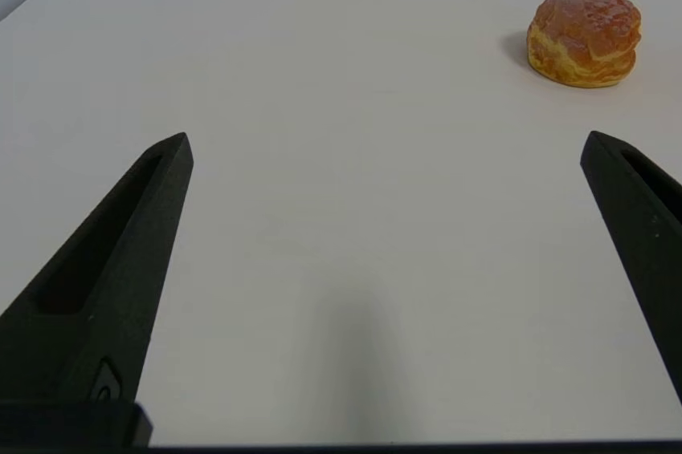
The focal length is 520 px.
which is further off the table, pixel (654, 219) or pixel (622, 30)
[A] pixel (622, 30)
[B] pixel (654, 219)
B
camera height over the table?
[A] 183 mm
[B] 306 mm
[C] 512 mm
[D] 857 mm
A
